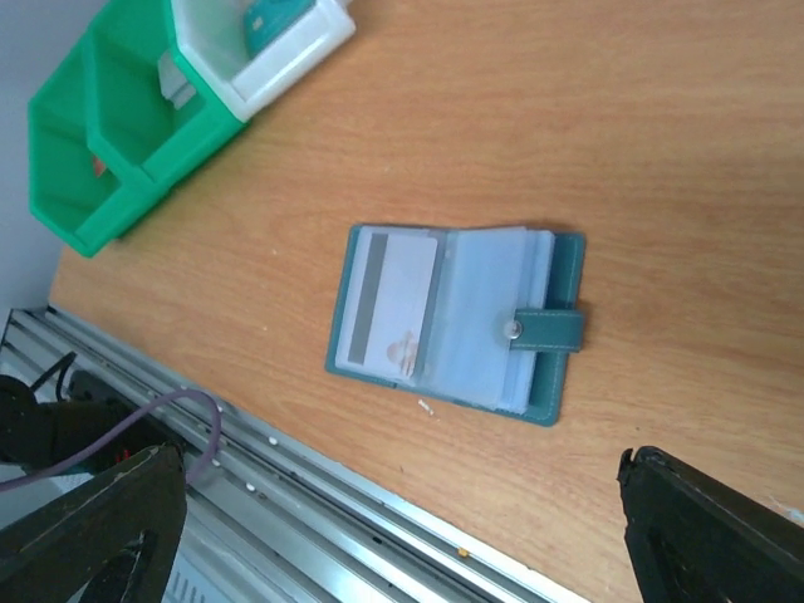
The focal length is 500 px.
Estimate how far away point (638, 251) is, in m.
0.248
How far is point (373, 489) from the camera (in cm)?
30.8
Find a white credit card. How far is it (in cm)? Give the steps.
Location: (395, 258)
Endpoints: (373, 374), (399, 229)
Size in the image = sqrt((399 - 373)**2 + (374 - 229)**2) = 147 px
Physical size ~ 9.3 cm
Depth = focal length * physical size / size in the image = 500 * 9.3 / 147 = 31.6 cm
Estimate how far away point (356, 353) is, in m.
0.317
